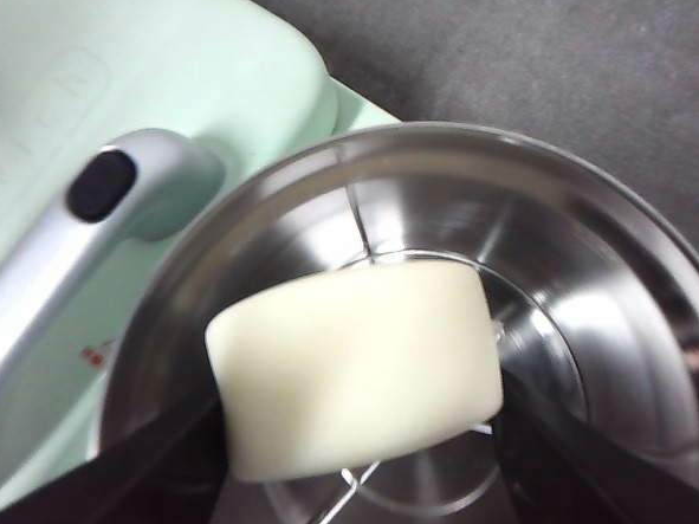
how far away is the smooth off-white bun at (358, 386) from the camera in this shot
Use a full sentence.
The distance from the camera to the smooth off-white bun at (358, 386) comes out to 10.6 cm.
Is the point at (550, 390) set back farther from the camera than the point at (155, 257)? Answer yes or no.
No.
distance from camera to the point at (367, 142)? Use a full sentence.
The depth at the point at (367, 142) is 13.6 cm.
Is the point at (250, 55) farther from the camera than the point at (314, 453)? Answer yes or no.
Yes.
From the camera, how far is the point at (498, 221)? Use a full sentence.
Seen from the camera, the point at (498, 221) lies at a depth of 14.5 cm.
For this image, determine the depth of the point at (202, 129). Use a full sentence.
The point at (202, 129) is at a depth of 19.8 cm.
